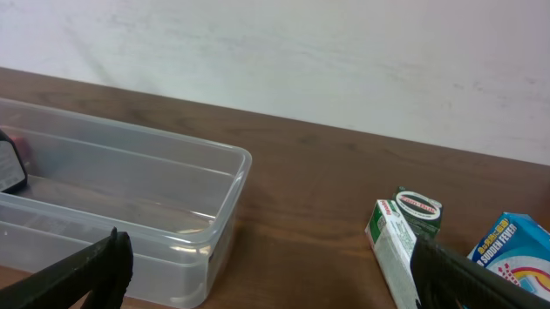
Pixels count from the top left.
What's the depth to the point at <213, 129>?

about 52.5 cm

What's the depth to the point at <252, 143>?

about 50.2 cm

What's the depth to the point at <167, 108>?

about 57.3 cm

What's the depth to the point at <481, 185>?

about 49.5 cm

What's the depth to the point at <538, 292>?

about 22.3 cm

What's the depth to the point at <119, 198>?

about 33.5 cm

I'd like the distance from the camera to the point at <97, 186>.

about 34.3 cm

In the actual world, the point at <252, 143> is how far from the point at <119, 198>?

about 23.3 cm

